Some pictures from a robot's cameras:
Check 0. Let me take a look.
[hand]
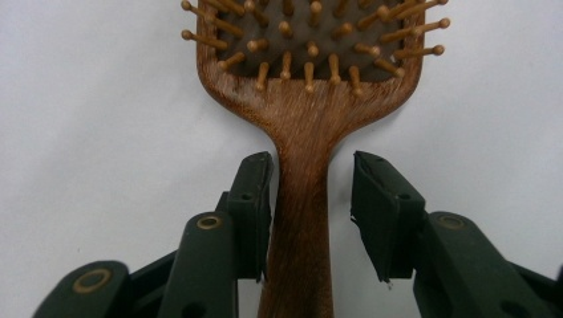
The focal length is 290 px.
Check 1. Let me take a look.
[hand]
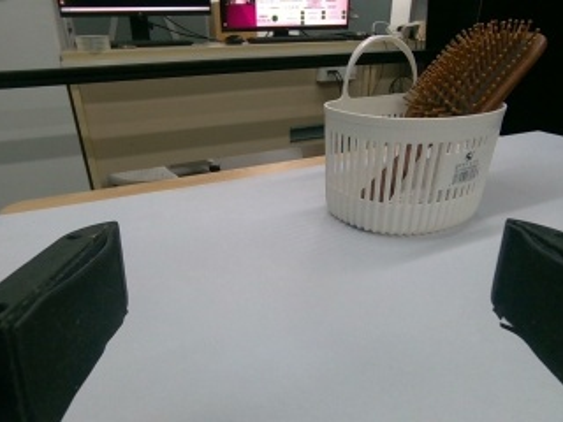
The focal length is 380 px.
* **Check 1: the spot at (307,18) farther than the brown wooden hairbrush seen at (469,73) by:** 1.37 m
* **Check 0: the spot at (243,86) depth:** 0.09 m
